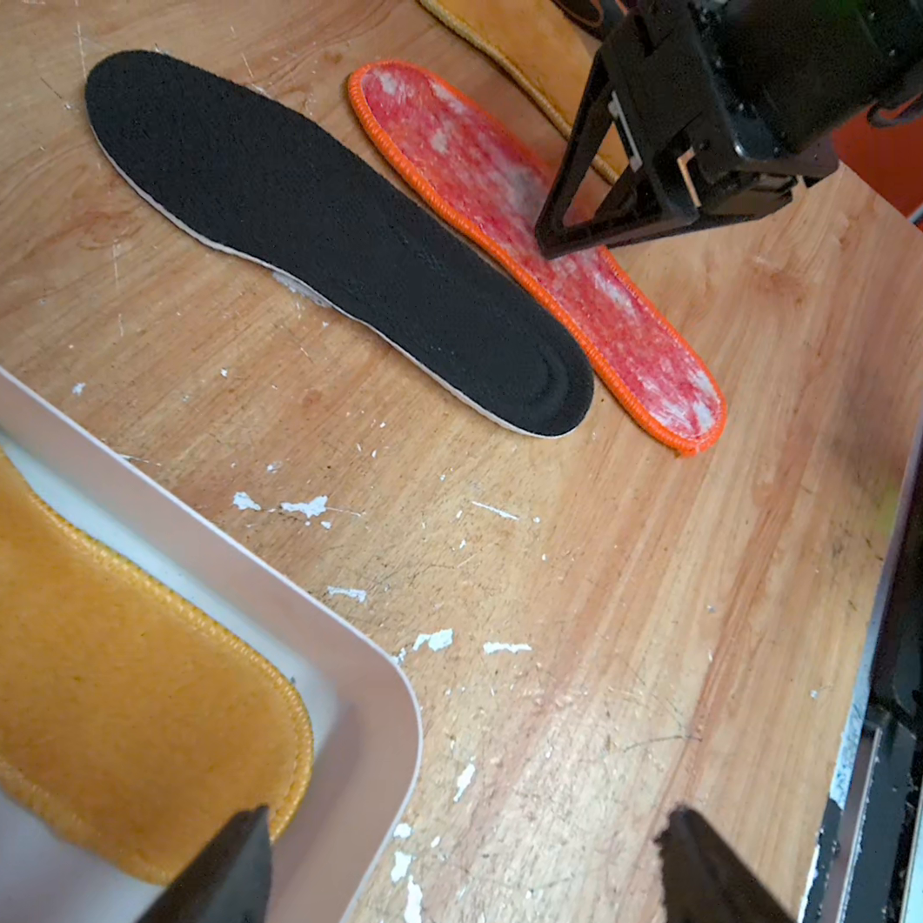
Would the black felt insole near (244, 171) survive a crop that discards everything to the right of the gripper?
yes
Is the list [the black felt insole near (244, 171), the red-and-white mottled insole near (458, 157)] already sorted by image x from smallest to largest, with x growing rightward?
yes
